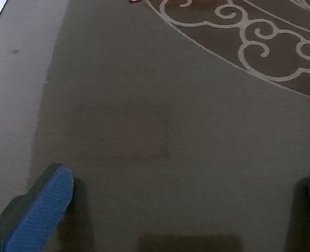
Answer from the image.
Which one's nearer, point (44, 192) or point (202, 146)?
point (44, 192)
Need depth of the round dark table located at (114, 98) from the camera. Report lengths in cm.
13.9
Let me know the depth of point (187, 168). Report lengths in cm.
11.9
